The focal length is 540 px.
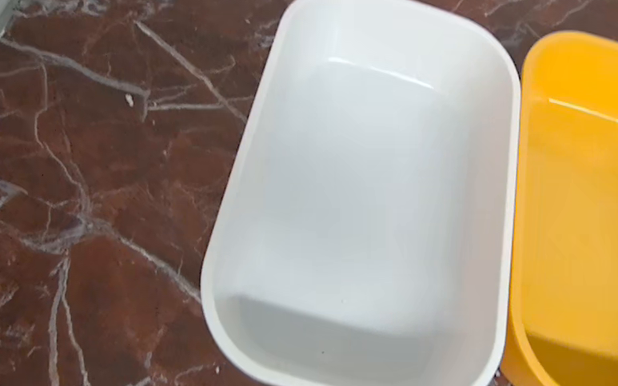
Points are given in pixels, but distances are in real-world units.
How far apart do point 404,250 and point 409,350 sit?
61 mm

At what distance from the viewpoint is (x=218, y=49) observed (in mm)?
408

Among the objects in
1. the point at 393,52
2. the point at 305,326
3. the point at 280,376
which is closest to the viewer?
the point at 280,376

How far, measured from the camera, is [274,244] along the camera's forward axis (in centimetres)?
35.5

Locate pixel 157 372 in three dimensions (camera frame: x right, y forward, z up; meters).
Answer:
(-0.084, 0.324, -0.096)

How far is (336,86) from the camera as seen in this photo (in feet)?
1.320

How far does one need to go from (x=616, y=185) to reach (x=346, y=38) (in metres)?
0.234

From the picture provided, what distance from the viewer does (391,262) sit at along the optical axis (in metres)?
0.358

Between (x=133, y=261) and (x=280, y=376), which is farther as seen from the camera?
(x=133, y=261)

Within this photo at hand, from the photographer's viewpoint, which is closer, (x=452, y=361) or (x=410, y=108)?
(x=452, y=361)

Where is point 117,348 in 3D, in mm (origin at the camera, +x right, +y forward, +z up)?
(-108, 326, -83)

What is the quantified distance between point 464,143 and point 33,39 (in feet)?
1.025

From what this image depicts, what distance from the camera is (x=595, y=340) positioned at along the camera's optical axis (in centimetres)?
35.1

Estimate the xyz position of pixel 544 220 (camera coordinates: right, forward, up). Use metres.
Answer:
(0.174, 0.380, -0.019)

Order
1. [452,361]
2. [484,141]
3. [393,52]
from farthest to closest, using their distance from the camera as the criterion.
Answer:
[393,52] → [484,141] → [452,361]

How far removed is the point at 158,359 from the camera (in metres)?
0.326

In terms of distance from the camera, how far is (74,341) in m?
0.325

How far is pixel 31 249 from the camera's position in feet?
1.123

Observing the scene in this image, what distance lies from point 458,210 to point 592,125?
0.147 m

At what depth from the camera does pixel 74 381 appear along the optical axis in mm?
318

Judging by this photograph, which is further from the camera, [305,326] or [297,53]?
[297,53]

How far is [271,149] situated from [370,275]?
10.5 centimetres

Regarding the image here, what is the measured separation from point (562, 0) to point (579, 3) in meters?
0.017
